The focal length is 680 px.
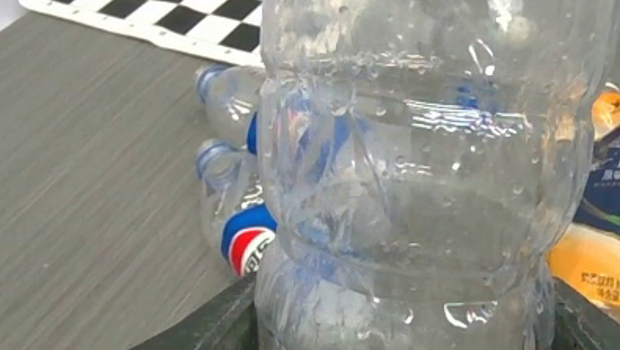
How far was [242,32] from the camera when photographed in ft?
2.074

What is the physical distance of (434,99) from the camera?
9.5 centimetres

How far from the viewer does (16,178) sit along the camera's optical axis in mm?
543

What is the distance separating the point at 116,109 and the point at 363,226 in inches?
20.24

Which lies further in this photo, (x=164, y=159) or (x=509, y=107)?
(x=164, y=159)

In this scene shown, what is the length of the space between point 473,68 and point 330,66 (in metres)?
0.020

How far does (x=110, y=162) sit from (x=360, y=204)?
1.521 feet

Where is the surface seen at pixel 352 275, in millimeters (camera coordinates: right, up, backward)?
(7, -15, -101)

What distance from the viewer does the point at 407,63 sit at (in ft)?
0.310

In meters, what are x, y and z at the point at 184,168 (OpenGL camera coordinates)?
(-0.090, 0.004, -0.519)

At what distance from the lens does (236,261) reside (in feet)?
1.283

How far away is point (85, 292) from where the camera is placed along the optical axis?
0.452 meters

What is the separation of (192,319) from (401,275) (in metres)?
0.039

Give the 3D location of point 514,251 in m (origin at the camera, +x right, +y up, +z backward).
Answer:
(0.031, -0.012, -0.101)

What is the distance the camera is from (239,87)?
53.8 cm

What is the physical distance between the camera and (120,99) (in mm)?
592

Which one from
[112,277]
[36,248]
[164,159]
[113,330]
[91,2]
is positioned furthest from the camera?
[91,2]

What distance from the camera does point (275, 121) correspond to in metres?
0.108

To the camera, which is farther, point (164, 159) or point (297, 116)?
point (164, 159)

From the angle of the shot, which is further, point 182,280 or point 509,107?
point 182,280

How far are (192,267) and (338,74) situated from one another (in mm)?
367

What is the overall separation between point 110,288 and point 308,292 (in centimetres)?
37.2

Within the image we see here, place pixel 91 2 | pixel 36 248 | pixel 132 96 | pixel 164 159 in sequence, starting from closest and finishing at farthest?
pixel 36 248 < pixel 164 159 < pixel 132 96 < pixel 91 2
